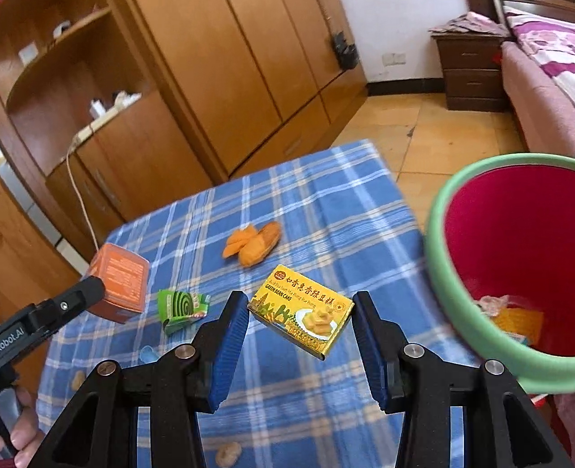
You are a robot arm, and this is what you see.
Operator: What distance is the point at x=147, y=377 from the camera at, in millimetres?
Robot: The point at x=147, y=377 lies at roughly 70mm from the camera.
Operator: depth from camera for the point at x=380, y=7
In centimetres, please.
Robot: The range from the camera to the point at x=380, y=7 is 137.8cm.
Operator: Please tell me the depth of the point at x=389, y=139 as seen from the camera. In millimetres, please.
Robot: The camera is separated from the point at x=389, y=139 by 1440mm.
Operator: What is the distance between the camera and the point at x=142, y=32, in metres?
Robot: From where the picture was taken, the point at x=142, y=32 is about 0.602m away.
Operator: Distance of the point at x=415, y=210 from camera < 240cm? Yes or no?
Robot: Yes
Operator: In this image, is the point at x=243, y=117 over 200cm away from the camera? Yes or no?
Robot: No
